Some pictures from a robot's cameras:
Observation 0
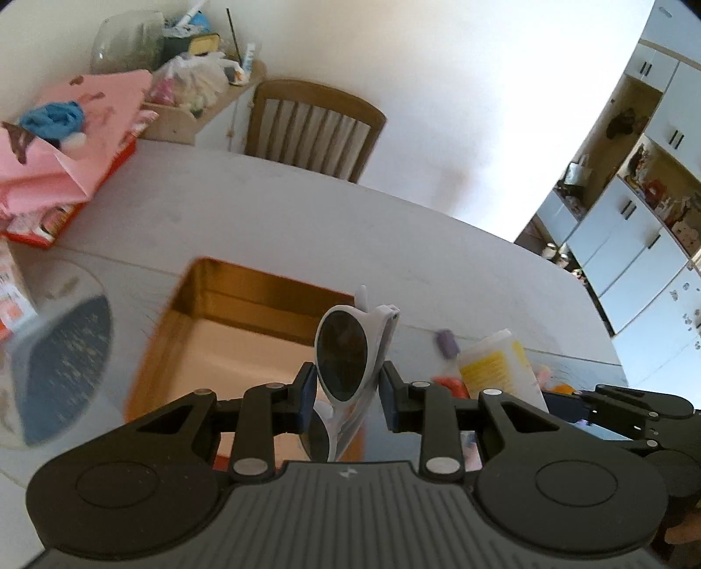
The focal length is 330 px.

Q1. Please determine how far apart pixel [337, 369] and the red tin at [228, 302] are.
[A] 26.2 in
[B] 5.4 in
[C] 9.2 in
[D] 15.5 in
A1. [C]

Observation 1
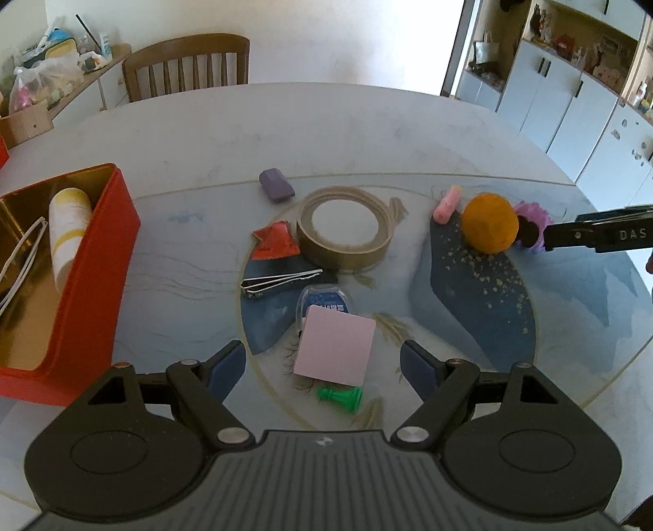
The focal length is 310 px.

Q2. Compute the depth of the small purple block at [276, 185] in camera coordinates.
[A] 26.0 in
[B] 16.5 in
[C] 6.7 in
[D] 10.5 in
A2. [D]

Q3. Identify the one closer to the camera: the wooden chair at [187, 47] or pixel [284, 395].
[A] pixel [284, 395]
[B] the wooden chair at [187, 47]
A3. [A]

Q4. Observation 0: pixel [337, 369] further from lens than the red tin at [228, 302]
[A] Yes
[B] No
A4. [B]

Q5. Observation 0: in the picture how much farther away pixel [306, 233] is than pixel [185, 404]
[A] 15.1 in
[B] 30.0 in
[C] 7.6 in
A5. [A]

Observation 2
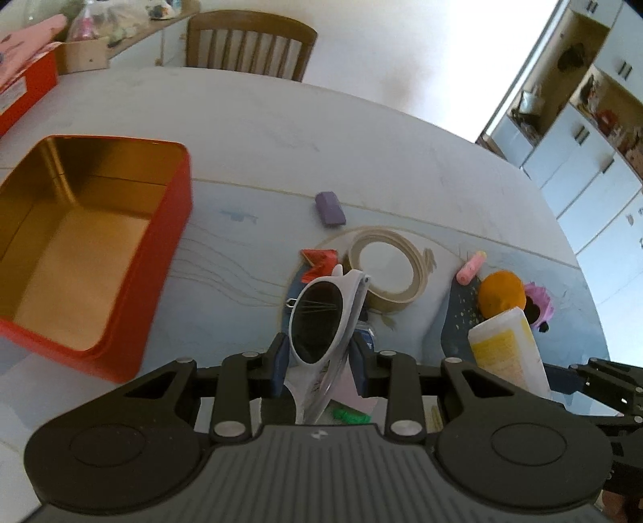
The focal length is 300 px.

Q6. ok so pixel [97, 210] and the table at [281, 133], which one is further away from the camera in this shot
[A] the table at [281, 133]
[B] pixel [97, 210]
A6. [A]

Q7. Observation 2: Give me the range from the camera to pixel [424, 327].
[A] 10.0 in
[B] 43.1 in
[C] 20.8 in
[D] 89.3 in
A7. [A]

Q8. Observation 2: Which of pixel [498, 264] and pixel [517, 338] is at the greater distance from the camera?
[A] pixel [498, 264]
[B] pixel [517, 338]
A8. [A]

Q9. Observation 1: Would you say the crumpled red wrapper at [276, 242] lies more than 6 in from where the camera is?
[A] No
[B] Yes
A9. [B]

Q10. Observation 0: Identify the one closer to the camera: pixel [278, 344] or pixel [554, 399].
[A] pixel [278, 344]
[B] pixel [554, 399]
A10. [B]

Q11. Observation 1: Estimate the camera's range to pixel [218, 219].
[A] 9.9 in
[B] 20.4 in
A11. [A]

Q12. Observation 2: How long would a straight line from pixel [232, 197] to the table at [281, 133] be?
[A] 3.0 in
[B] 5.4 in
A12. [B]

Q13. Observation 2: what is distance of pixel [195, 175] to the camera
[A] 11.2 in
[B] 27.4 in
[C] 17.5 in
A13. [A]

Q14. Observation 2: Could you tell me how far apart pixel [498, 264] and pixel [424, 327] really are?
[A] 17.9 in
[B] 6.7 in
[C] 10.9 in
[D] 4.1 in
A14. [B]

